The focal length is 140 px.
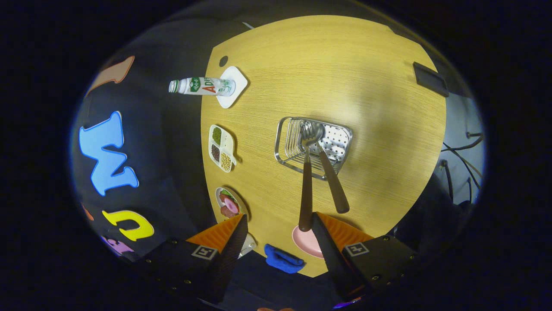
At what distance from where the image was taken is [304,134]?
0.914 ft

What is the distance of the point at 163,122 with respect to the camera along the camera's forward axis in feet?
1.278

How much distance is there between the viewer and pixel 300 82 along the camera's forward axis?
0.268m

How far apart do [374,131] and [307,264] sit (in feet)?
1.776

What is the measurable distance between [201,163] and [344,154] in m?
0.616

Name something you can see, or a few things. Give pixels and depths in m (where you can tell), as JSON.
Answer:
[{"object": "fork", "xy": [305, 186]}, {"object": "pink plate", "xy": [303, 242], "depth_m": 0.343}, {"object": "wire cutlery holder", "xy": [314, 147]}, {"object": "spoon", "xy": [331, 179]}, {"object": "wooden table", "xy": [345, 65], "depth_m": 0.195}]

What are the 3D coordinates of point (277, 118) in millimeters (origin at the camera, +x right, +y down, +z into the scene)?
(-3, -120, 330)

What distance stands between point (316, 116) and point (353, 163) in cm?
12.9

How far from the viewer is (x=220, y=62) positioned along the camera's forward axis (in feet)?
1.403

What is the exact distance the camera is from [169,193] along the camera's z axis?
482 millimetres

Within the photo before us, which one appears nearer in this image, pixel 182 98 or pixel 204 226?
pixel 182 98

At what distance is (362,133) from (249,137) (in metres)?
0.302

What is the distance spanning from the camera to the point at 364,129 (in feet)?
0.710

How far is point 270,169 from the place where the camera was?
380 millimetres

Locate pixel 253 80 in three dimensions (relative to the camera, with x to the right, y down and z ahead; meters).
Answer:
(-0.073, -0.273, 0.348)

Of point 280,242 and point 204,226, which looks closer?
point 280,242

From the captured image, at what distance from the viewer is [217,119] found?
0.491 m

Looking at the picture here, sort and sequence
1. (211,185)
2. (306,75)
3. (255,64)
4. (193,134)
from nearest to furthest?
(306,75), (255,64), (193,134), (211,185)
